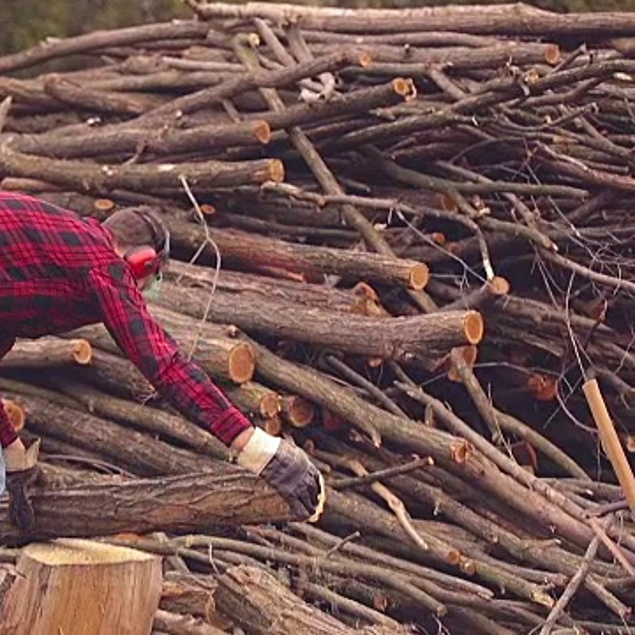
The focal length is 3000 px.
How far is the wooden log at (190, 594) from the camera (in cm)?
1084.4
